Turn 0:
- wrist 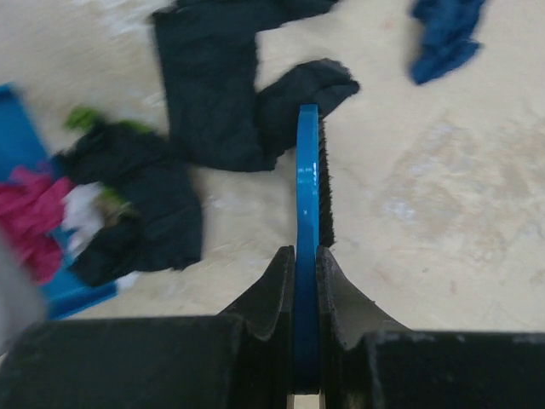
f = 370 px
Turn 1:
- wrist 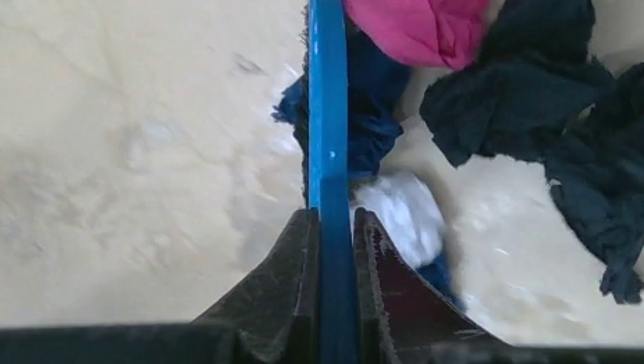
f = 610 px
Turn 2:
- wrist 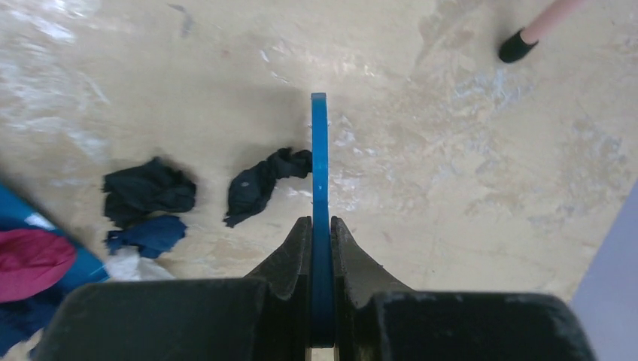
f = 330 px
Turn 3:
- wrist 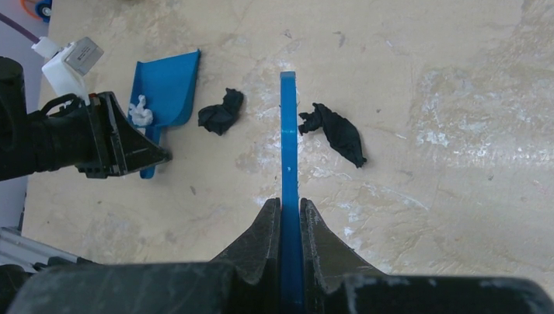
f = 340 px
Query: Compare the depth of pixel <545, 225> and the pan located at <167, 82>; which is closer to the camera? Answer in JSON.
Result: {"result": "pixel <545, 225>"}
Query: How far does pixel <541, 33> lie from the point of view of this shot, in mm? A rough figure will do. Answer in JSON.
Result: {"result_mm": 282}
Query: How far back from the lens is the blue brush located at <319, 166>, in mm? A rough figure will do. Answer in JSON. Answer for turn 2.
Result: {"result_mm": 143}
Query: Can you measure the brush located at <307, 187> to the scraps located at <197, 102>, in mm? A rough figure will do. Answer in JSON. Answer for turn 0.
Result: {"result_mm": 112}
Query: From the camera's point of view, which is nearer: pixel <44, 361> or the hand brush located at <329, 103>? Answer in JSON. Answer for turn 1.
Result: {"result": "pixel <44, 361>"}
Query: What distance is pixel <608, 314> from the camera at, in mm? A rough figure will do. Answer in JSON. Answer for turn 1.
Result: {"result_mm": 220}
